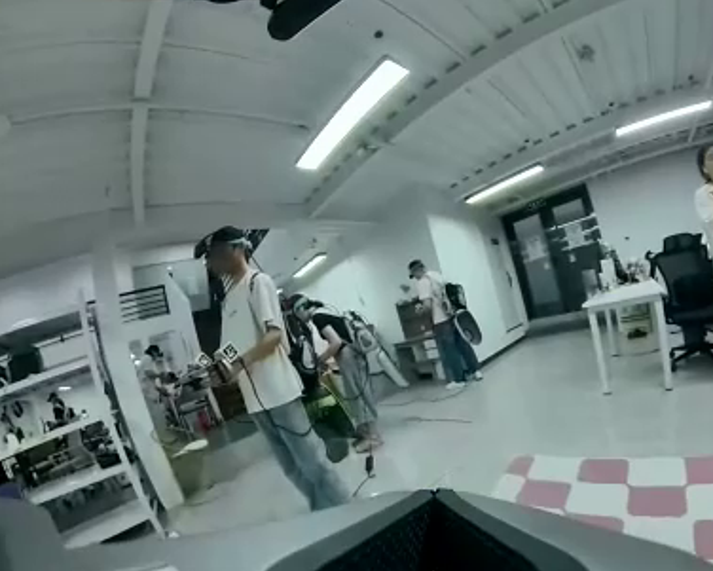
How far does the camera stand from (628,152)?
10.176 ft

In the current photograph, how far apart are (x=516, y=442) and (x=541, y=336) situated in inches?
150.15

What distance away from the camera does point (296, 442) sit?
4.042 ft

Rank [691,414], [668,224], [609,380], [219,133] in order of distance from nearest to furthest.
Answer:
[691,414], [609,380], [219,133], [668,224]

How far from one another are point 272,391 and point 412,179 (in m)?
3.551

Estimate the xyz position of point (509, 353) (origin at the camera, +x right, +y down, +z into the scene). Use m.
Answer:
(2.365, 1.014, 3.949)

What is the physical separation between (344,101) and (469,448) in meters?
2.485

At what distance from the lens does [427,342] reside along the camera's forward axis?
12.354 ft

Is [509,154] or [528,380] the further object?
[509,154]

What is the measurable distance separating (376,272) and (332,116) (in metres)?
3.035

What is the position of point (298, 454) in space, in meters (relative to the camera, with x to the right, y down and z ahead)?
(-0.310, 0.771, 1.228)

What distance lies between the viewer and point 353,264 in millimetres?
5263

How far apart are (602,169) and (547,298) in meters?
2.409

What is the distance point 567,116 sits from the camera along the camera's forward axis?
2690mm

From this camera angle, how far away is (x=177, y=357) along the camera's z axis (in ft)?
19.835

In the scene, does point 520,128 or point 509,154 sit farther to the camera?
point 509,154

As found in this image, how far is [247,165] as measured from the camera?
294.0 cm

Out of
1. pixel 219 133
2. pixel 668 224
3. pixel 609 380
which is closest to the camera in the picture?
pixel 609 380

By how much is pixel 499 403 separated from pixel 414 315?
211.0 cm

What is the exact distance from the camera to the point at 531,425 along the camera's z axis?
1575mm

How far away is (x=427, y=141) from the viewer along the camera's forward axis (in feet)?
10.296

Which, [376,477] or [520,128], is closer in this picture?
[376,477]

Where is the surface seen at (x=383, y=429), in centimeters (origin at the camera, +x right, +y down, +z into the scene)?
(22.0, 139.4, 256.5)
